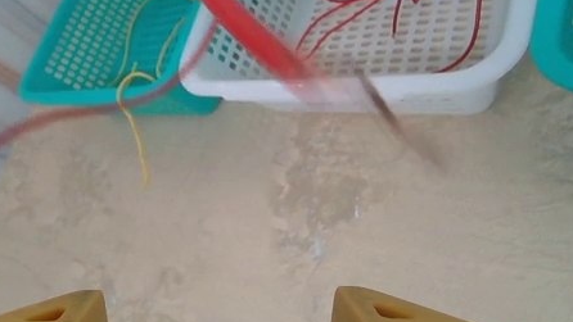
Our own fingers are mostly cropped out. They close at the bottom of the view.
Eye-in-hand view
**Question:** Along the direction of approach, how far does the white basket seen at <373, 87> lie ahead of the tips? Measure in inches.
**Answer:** For the fingertips to be even with the white basket seen at <373, 87>, the arm must advance 9.0 inches.

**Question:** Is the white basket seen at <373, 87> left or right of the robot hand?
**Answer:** Aligning the TCP with the white basket seen at <373, 87> requires a shift to the right.

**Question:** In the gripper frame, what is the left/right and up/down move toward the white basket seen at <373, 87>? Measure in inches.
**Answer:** The in-plane displacement from the gripper axis to the white basket seen at <373, 87> amounts to 3.8 inches to the right and 1.9 inches down.

